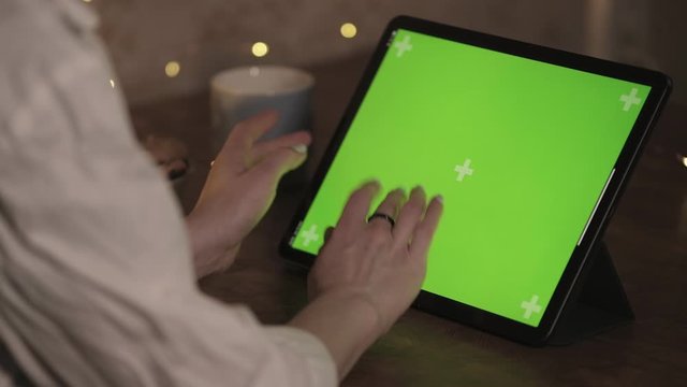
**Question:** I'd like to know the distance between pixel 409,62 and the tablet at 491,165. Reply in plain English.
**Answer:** A string stretched from pixel 409,62 to the tablet at 491,165 would measure 0.129 meters.

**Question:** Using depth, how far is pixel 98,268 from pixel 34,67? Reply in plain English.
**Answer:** Pixel 98,268 and pixel 34,67 sit about 0.118 meters from each other.

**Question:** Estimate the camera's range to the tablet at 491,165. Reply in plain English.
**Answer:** The distance between the lens and the tablet at 491,165 is 1.271 meters.

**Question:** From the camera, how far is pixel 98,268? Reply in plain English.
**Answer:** The distance from the camera to pixel 98,268 is 0.913 meters.

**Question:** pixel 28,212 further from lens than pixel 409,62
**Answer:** No.

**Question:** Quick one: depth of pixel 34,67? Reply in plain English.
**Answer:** Looking through the camera, pixel 34,67 is about 0.894 meters away.

